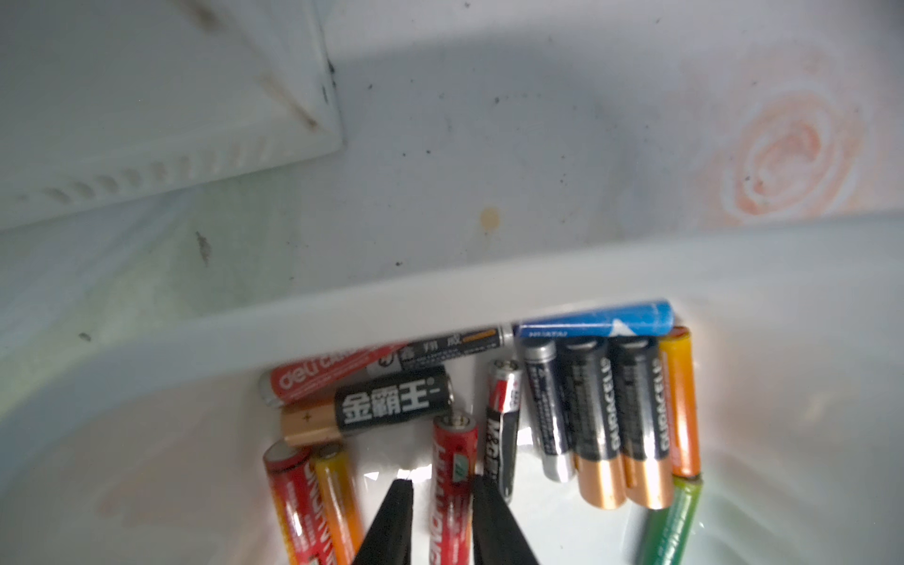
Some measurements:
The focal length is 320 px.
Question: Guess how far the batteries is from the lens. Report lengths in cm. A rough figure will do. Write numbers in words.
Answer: Nine centimetres.

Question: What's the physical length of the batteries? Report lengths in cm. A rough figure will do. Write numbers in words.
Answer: Five centimetres.

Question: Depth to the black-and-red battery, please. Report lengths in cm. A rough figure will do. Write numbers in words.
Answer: Nine centimetres.

